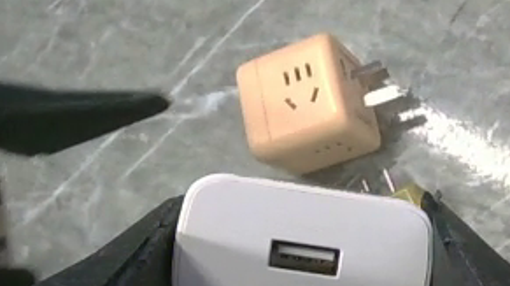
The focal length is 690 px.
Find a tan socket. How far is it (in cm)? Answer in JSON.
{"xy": [309, 120], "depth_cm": 34.6}
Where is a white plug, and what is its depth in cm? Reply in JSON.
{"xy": [270, 251], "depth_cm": 12.4}
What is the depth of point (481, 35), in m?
0.38
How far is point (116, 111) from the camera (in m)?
0.27
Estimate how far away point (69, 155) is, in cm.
48.0
